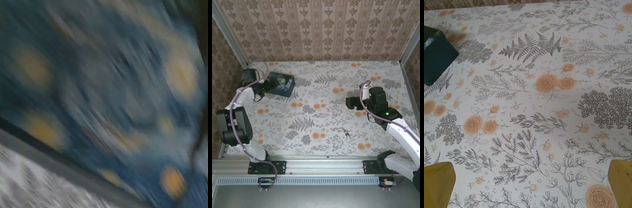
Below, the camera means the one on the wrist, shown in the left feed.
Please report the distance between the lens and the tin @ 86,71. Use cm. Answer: 14.0
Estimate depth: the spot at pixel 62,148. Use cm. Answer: 13.1
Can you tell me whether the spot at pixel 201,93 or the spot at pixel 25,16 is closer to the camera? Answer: spot at pixel 25,16
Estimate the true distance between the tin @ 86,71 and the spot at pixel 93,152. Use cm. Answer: 3.5
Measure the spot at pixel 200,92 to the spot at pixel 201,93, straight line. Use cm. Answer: 0.1
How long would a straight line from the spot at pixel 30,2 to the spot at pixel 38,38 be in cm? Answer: 1.4
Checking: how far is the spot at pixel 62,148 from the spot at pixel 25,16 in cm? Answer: 5.5
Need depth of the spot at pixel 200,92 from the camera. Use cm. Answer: 16.9
